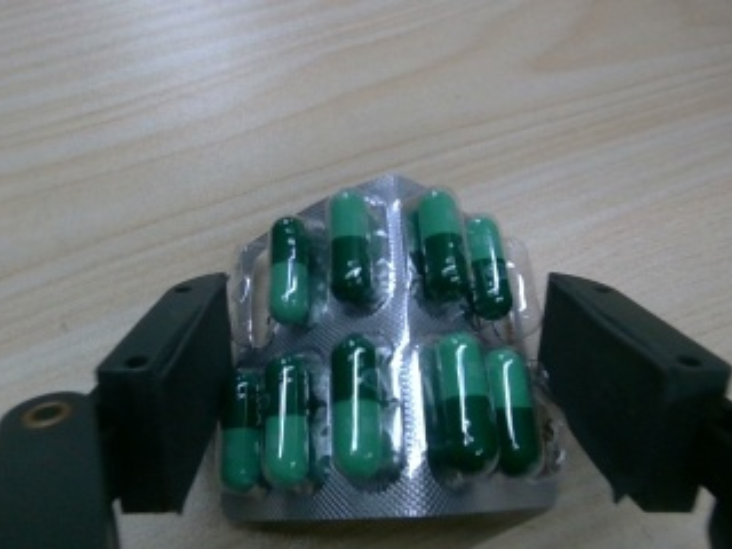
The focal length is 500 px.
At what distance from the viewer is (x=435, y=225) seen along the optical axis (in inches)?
3.57

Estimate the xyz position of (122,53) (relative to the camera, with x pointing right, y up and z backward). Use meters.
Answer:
(-0.074, 0.067, -0.147)

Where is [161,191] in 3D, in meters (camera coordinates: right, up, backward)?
(-0.053, 0.022, -0.126)

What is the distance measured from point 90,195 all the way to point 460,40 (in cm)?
11.7

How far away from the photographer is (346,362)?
3.14 inches

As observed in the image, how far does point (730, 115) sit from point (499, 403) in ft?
0.409

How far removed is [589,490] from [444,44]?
127 millimetres

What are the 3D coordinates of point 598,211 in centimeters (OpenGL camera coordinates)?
(5.9, 1.6, -12.9)

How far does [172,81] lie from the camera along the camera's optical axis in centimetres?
14.3

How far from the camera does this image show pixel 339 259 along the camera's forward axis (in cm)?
8.8

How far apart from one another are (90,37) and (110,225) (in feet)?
0.231

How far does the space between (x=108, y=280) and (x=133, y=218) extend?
1.7 cm

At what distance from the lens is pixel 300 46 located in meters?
0.151

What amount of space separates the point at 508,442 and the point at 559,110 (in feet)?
0.340

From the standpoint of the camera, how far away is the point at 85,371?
105mm

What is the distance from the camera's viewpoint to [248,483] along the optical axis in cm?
7.7

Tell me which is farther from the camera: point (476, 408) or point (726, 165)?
point (726, 165)

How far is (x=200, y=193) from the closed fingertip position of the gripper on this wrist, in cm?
5.7

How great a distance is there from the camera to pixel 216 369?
0.274 feet

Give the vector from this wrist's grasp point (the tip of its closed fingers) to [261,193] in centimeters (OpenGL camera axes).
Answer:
(-3.2, 2.8, -1.3)

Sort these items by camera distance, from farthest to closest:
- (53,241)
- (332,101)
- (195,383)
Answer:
(332,101) > (53,241) > (195,383)

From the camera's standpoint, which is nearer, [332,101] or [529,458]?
[529,458]

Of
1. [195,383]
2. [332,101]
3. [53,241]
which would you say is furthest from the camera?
[332,101]

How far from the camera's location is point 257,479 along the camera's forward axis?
78 millimetres

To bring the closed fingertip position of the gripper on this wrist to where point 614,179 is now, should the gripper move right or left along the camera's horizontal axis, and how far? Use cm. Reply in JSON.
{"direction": "right", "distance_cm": 6.0}

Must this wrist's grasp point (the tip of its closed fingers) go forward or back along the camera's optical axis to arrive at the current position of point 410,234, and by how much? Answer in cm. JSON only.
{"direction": "back", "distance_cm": 2.0}

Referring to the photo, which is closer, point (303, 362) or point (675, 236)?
point (303, 362)
